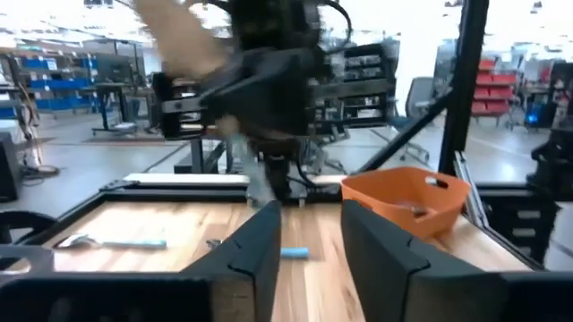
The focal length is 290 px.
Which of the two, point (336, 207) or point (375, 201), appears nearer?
point (375, 201)

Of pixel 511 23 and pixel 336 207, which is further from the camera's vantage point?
pixel 511 23

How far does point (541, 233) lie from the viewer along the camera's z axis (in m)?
0.61

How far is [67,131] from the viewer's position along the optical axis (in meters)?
5.20

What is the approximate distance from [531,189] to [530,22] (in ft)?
17.27

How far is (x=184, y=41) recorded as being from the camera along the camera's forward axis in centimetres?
21.7

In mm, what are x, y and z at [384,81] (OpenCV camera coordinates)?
(67, -57, 202)

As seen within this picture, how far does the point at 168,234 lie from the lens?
0.49 metres

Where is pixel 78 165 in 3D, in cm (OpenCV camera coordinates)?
(-270.9, 1.9, 370.4)

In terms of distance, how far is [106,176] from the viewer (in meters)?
3.32

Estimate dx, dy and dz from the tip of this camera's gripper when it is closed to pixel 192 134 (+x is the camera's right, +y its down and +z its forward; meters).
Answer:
(-0.088, -0.043, 0.126)

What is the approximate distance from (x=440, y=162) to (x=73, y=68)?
626.9 cm

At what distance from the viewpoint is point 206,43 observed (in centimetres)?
22.1

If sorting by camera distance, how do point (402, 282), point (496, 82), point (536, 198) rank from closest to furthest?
point (402, 282), point (536, 198), point (496, 82)

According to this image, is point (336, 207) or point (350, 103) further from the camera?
point (336, 207)

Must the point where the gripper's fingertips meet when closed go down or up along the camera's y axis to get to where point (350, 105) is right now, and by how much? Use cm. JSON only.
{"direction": "up", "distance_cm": 6.1}

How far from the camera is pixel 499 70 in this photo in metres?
4.61

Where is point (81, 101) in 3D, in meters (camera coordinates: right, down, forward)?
(-3.858, -1.155, 5.341)

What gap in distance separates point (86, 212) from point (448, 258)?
65.0 centimetres

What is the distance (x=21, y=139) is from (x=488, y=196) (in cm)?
503.6

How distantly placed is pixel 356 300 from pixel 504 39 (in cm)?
564.7

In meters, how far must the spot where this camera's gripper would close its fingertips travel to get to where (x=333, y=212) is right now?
0.47

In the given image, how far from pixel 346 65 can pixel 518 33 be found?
18.882 ft

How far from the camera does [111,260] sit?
414 mm

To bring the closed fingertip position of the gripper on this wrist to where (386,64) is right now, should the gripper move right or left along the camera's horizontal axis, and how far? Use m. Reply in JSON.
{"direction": "right", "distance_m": 0.059}

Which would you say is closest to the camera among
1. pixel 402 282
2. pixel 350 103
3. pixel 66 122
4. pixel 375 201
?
pixel 402 282

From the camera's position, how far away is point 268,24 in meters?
0.22
